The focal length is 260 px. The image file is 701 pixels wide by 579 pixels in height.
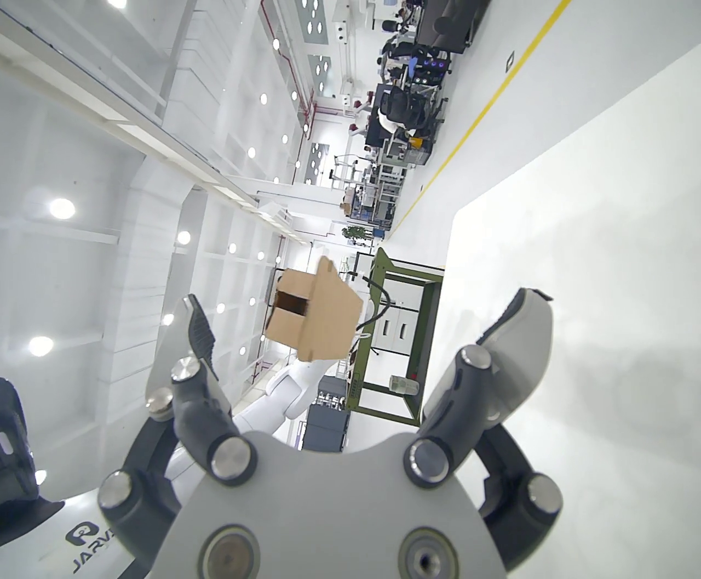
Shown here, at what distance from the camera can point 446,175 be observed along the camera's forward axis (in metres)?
2.798

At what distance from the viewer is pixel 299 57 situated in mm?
5765

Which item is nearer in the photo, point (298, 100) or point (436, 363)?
point (436, 363)

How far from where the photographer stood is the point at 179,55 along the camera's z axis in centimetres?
378.4

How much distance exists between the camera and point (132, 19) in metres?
2.957

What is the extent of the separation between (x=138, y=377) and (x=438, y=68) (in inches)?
245.37

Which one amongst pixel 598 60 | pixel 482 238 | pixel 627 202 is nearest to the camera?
pixel 627 202

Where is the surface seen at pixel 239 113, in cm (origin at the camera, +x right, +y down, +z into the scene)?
(-204.8, -307.9, 498.3)

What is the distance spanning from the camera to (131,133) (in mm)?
3225

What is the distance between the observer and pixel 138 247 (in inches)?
147.98

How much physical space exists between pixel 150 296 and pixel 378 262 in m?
4.377

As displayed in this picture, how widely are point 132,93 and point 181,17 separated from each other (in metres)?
1.495

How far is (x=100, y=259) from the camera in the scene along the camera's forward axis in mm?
3480

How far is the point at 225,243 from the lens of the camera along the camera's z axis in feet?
16.770

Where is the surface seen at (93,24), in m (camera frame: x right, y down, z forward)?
(-2.882, -2.846, 2.592)

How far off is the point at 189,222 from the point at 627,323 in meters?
5.327

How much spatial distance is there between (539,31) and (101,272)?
524.5 centimetres

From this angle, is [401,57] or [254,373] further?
[254,373]

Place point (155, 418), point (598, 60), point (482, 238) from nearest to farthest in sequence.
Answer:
point (155, 418), point (482, 238), point (598, 60)

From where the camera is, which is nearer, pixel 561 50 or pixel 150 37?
pixel 561 50

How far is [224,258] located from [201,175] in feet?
5.396

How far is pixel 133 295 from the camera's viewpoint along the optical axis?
3.767 m

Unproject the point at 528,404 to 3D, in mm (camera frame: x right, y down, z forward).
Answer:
(239, 171, 322)
